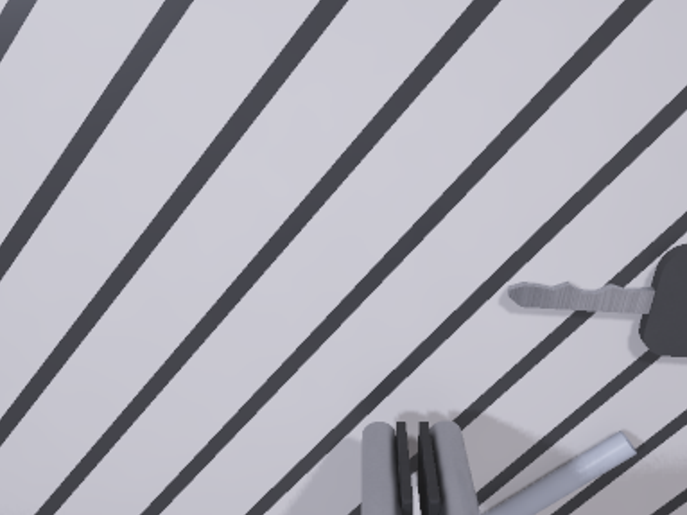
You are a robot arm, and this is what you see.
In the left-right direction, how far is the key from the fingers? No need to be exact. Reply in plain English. Laterally, the key lies away from the gripper tips by 0.06 m to the right.
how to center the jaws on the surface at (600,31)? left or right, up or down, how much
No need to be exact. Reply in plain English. The gripper is lined up with the surface at (600,31) once it moves 0.03 m to the right and 0.09 m up.
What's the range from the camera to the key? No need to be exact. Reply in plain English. Relative to the camera, the key sits at a depth of 0.14 m.
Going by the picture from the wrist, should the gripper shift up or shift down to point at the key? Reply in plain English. Per the wrist feed, pointing the jaws at the key needs a move up.
